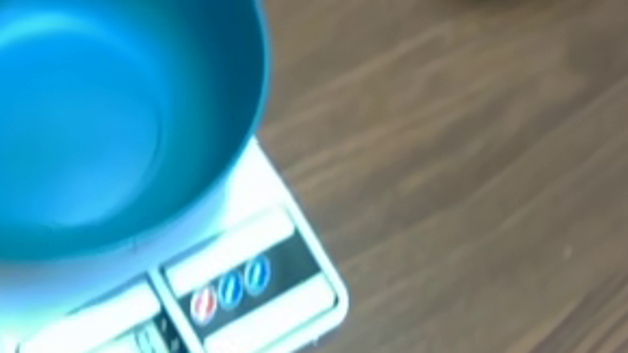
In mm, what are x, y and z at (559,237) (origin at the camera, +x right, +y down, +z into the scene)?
(123, 33, 393)

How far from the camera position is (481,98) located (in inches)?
16.42

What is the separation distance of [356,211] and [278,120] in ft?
0.207

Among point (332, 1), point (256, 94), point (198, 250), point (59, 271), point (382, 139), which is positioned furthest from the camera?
point (332, 1)

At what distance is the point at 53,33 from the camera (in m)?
0.326

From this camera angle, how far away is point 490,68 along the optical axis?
427 millimetres

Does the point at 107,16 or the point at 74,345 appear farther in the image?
the point at 107,16

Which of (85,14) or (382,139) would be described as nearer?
(85,14)

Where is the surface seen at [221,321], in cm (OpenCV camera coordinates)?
(-4.1, 6.5, 31.2)

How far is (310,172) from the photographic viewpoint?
373 mm

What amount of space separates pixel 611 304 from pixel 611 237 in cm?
3.7

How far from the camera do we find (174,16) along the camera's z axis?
32.5 cm

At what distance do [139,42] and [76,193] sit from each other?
0.080m

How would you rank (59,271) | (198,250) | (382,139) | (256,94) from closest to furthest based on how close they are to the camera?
(256,94)
(59,271)
(198,250)
(382,139)

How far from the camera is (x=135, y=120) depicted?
32.2 cm

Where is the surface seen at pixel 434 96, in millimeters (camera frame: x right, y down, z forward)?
(62, -42, 410)

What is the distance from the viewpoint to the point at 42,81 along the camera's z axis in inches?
12.49

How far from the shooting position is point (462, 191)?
1.280 ft

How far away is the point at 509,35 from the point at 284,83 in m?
0.136

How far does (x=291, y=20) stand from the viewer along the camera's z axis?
40.9 cm

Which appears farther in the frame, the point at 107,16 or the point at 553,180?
the point at 553,180

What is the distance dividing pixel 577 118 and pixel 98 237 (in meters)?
0.275

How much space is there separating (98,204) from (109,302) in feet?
0.144
